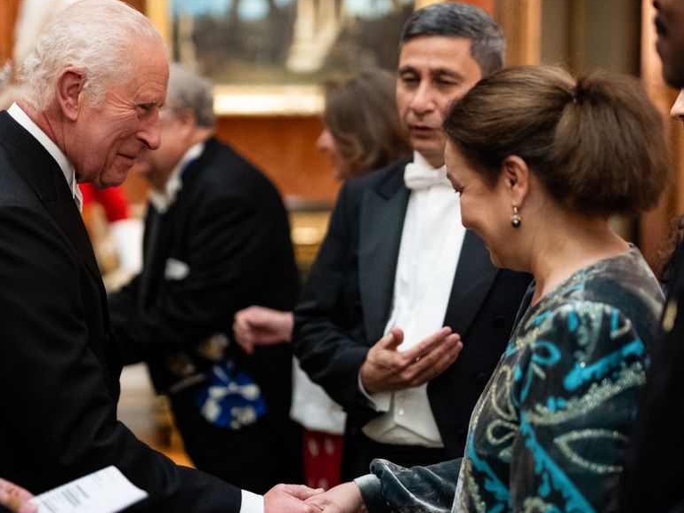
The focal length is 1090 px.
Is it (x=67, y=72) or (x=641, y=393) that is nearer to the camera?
(x=641, y=393)

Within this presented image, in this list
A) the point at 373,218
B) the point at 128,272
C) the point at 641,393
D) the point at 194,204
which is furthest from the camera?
the point at 128,272

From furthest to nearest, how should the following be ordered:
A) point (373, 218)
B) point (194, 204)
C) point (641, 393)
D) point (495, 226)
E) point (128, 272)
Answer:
point (128, 272), point (194, 204), point (373, 218), point (495, 226), point (641, 393)

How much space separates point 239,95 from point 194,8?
0.72m

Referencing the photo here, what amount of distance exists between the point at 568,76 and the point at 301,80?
6.33m

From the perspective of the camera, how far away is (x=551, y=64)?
7.12 ft

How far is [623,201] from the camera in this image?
1930 mm

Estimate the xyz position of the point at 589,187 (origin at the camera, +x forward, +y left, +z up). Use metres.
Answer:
(1.90, -0.43, 0.12)

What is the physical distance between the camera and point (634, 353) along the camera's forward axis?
1.74 m

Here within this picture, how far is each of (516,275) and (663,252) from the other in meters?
0.38

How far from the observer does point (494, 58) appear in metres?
3.38

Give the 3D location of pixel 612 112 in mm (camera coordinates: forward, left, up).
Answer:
(1932, -471, 251)

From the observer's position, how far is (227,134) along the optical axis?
840cm

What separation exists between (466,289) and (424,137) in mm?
518

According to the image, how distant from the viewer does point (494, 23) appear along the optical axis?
338 centimetres

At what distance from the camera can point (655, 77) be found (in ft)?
22.6

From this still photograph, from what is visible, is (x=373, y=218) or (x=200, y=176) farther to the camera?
(x=200, y=176)

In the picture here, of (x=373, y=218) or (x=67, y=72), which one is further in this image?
(x=373, y=218)

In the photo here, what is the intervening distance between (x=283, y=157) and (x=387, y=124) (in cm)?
436

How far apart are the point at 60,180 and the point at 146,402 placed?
17.5ft

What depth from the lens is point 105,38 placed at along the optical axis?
7.87ft

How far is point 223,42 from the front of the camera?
817 centimetres

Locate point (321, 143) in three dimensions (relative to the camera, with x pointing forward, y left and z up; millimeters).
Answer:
(4447, 83, 458)
